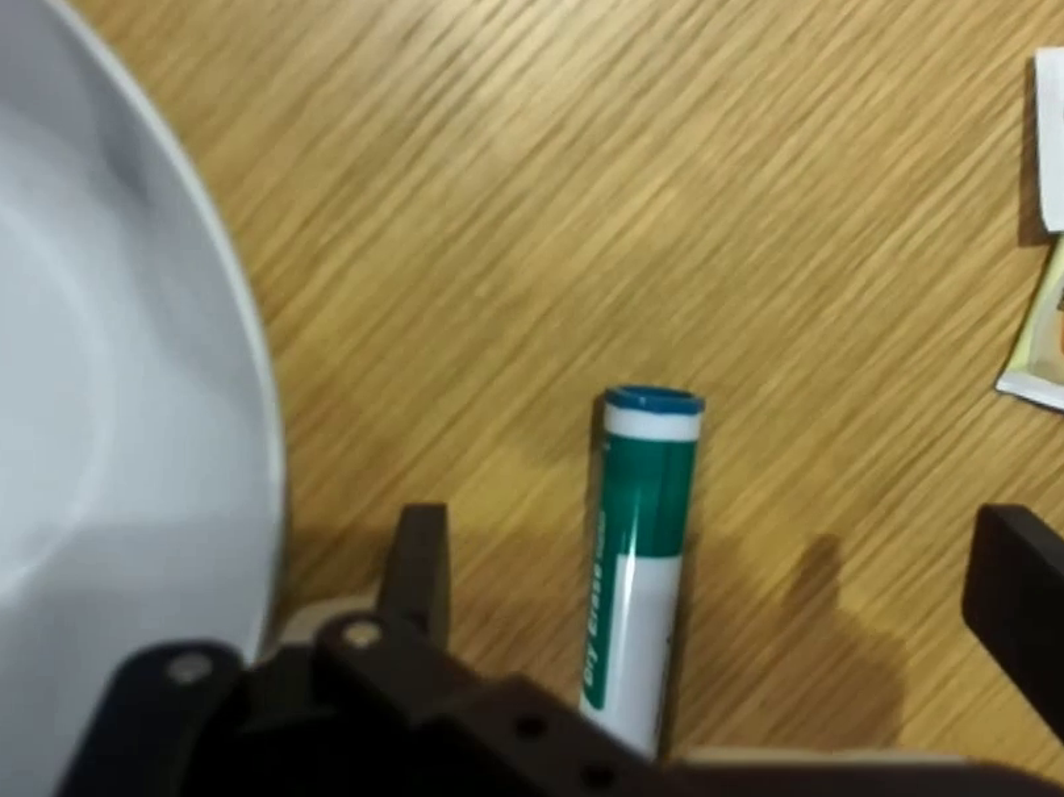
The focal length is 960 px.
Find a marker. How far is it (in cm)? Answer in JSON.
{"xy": [654, 417], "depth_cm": 18.2}
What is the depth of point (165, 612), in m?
0.164
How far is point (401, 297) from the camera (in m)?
0.187
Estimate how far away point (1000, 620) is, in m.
0.149
